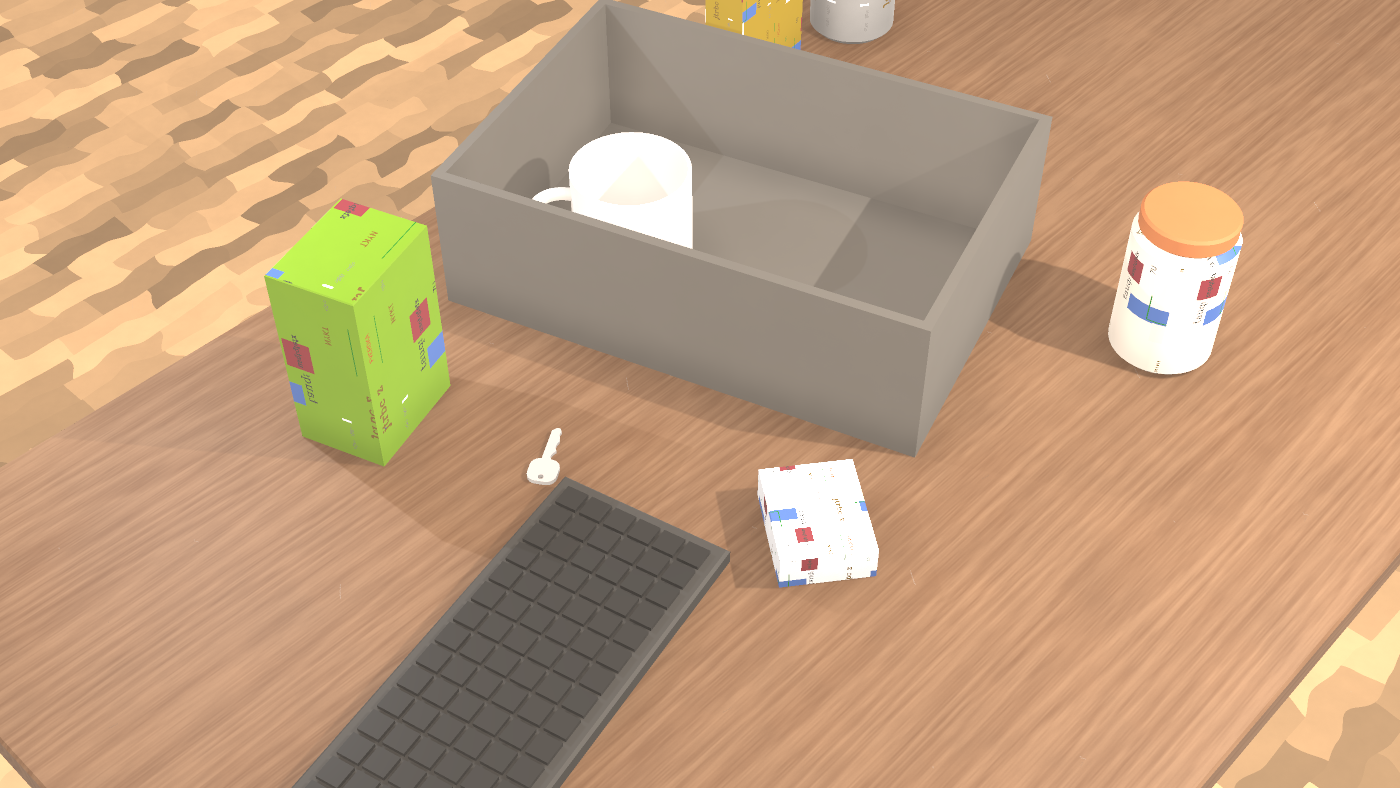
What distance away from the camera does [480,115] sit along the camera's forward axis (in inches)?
111.03

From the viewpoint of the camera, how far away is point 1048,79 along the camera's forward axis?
1.52 metres

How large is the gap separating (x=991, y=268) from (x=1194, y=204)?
14.7cm

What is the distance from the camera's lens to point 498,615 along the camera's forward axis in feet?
3.56

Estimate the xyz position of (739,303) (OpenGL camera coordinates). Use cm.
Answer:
(2.7, 6.2, -117.6)

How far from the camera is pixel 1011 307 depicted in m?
1.31

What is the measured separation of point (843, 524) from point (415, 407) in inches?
12.43

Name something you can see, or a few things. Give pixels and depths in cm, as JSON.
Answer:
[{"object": "key", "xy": [545, 463], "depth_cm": 119.1}, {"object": "jar", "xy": [1176, 277], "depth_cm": 118.5}]

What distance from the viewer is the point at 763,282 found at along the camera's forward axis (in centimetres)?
115.2

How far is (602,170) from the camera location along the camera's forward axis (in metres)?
1.33

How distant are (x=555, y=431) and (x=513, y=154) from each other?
24.1 cm

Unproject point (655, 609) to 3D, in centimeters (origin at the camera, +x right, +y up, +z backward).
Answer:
(-2.8, -13.6, -108.3)

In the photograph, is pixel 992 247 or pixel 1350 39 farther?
pixel 1350 39

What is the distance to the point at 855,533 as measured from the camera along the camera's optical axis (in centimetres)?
111.4

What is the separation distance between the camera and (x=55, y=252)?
2577mm

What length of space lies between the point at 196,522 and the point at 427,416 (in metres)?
0.17

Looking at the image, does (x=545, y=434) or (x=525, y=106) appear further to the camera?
(x=525, y=106)

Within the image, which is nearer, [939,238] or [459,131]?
[939,238]
